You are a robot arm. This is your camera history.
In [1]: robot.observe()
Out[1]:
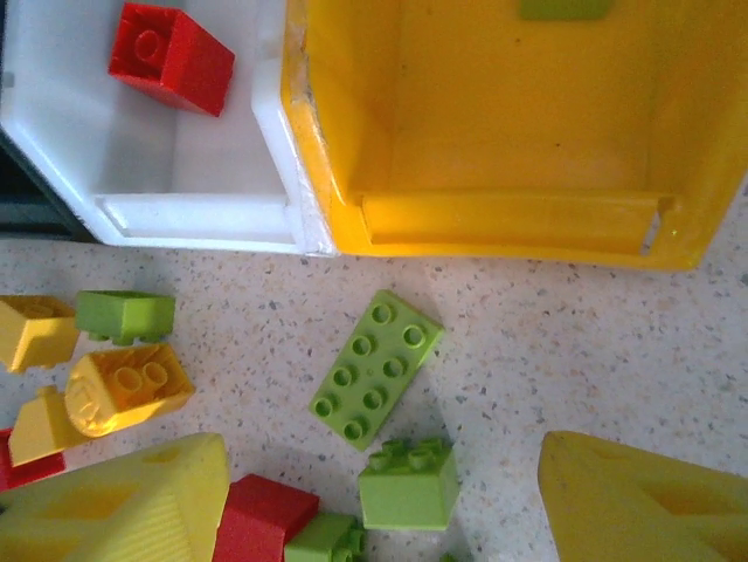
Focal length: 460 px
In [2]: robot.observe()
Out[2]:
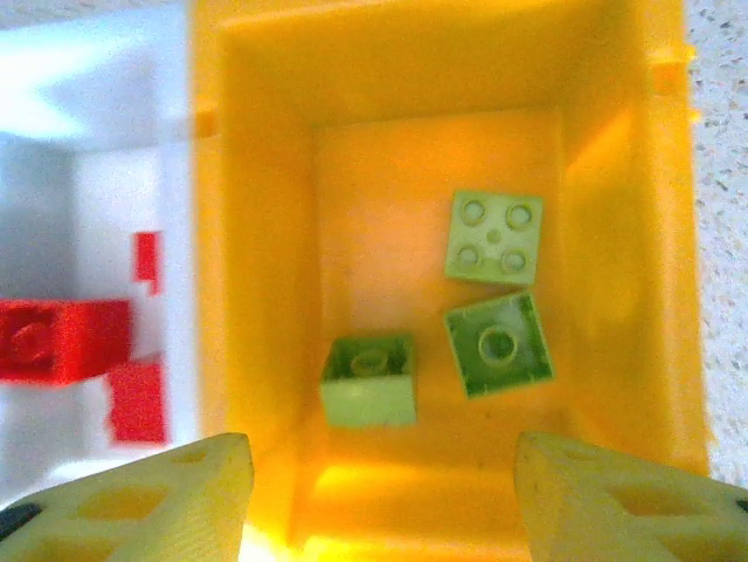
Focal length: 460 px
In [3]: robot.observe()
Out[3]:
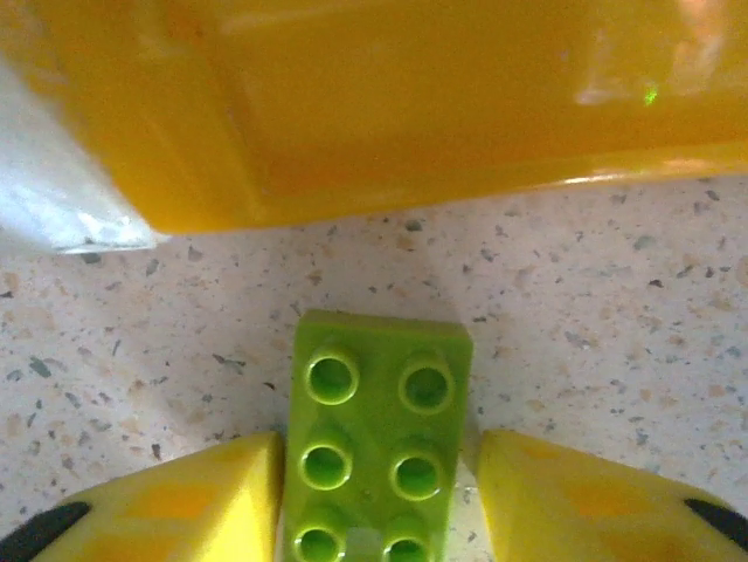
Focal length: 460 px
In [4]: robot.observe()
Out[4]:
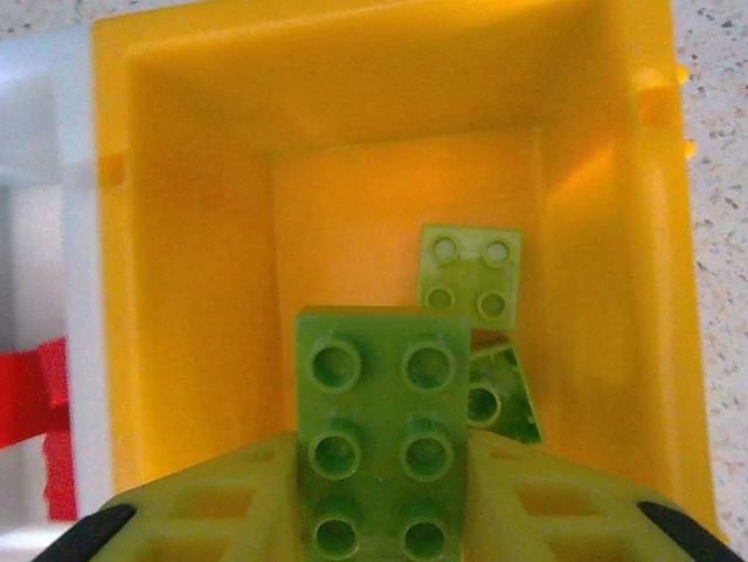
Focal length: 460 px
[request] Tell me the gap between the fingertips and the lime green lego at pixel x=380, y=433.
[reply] 15 mm
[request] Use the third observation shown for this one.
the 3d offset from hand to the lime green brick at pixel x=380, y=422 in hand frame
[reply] 1 mm left, 16 mm up, 8 mm back
